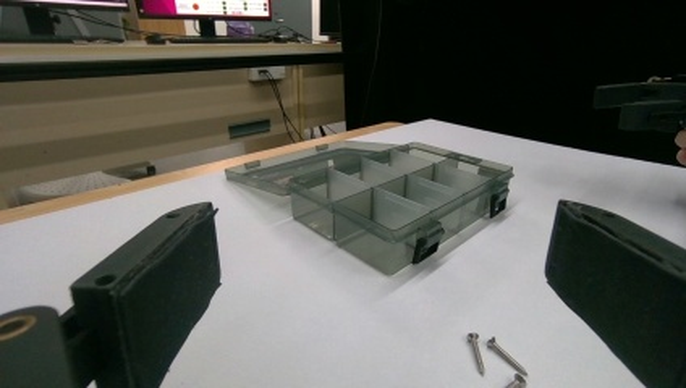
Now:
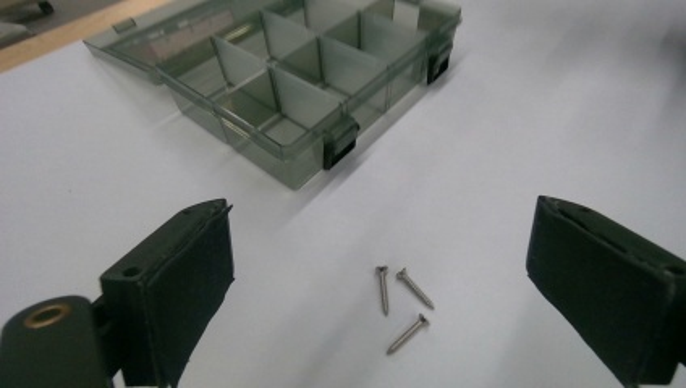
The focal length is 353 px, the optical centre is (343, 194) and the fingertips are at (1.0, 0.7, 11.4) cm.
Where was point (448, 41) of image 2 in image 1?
[505, 186]
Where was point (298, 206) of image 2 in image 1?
[392, 287]
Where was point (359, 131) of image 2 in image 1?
[441, 240]
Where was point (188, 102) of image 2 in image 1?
[307, 207]
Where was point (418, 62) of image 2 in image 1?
[482, 198]
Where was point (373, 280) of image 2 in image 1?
[466, 346]
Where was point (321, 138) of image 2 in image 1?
[415, 234]
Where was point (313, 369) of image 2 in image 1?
out of view
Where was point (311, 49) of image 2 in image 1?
[400, 182]
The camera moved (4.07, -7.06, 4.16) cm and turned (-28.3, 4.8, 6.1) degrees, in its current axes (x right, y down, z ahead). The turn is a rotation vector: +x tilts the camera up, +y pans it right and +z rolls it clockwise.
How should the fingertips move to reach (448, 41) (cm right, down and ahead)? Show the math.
Match in image 1: (505, 186)
Lens distortion: small
Without the rotation = (505, 186) rotated by (28.3, -4.8, -6.1) degrees = (480, -21)
Parallax in y = -21 - 41 = -62 px
Pixels from centre = -21 - 194 = -215 px
Depth = (focal length * move down - pixels from centre * move ahead) / parallax = (353 * (-7.06) - (-215) * 4.16) / (-62) = (-2492.18 - (-894.4)) / (-62) = -1597.78 / (-62) = 25.8 cm
Right of the camera ≈ 7.8 cm
Down from the camera ≈ -11.3 cm
From the fingertips = (right, down, depth) - fingertips = (7.8, -11.3, 25.8) - (1.0, 0.7, 11.4) = (6.8, -12.0, 14.4) cm
Would the fingertips close on that exact spot? no
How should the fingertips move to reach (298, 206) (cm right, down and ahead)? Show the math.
Match in image 1: (392, 287)
Lens distortion: small
Without the rotation = (392, 287) rotated by (28.3, -4.8, -6.1) degrees = (362, 105)
Parallax in y = 105 - 206 = -101 px
Pixels from centre = 105 - 194 = -89 px
Depth = (focal length * move down - pixels from centre * move ahead) / parallax = (353 * (-7.06) - (-89) * 4.16) / (-101) = (-2492.18 - (-370.24)) / (-101) = -2121.94 / (-101) = 21.0 cm
Right of the camera = (x - centre x) * depth / focal length = (298 - 343) * 21.0 / 353 = -2.7 cm
Down from the camera = (y - centre y) * depth / focal length = (206 - 194) * 21.0 / 353 = 0.7 cm
From the fingertips = (right, down, depth) - fingertips = (-2.7, 0.7, 21.0) - (1.0, 0.7, 11.4) = (-3.7, 0.0, 9.6) cm
Would the fingertips close on that exact spot? no
